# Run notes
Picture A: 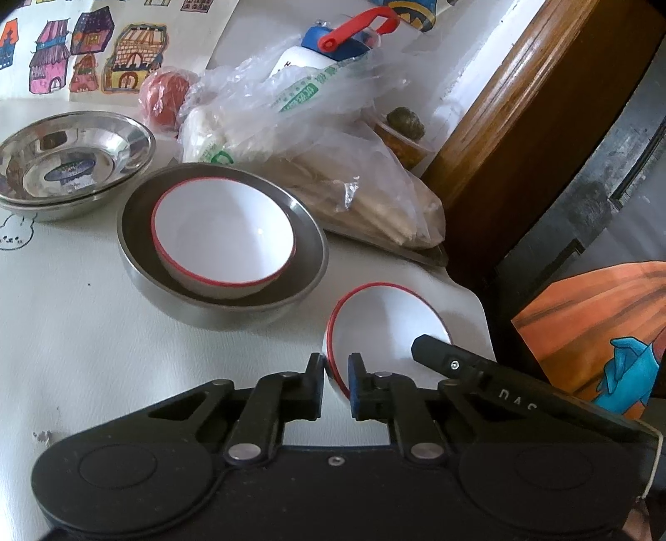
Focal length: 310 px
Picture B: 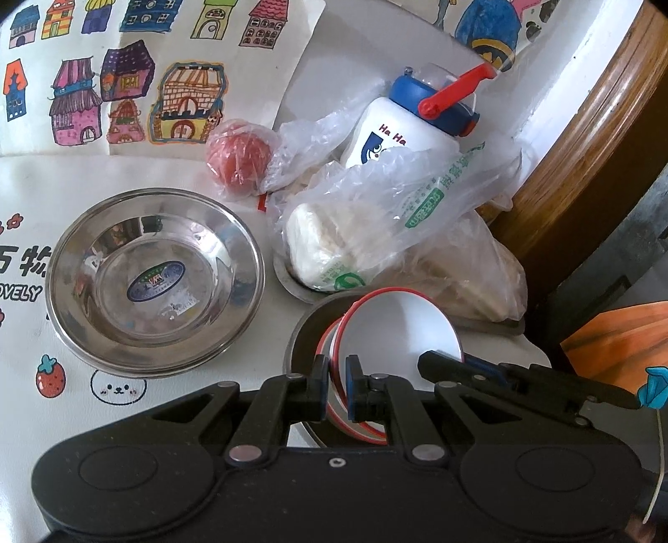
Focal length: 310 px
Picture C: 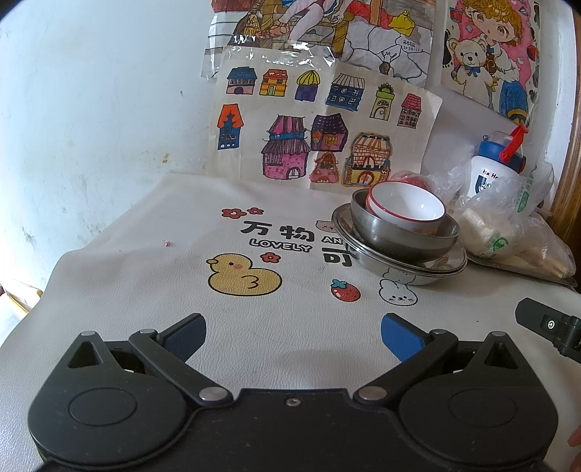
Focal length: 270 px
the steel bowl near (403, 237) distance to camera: 237 millimetres
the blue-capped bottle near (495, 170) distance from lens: 350 millimetres
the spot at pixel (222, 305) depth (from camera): 207 millimetres
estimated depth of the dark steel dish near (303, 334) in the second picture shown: 184 millimetres
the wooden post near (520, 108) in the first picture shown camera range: 308 millimetres
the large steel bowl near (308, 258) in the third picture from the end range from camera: 187 millimetres
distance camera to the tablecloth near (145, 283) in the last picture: 209 millimetres
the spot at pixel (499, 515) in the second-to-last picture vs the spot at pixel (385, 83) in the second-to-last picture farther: the spot at pixel (385, 83) in the second-to-last picture
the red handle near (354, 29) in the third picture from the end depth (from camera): 239 millimetres
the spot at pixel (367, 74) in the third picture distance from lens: 372 millimetres
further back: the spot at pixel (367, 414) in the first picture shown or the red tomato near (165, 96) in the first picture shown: the red tomato near (165, 96) in the first picture shown
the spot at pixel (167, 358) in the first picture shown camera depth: 150 millimetres
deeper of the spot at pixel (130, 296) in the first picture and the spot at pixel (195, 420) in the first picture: the spot at pixel (130, 296) in the first picture
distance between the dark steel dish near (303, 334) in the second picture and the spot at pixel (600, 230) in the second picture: 560 millimetres
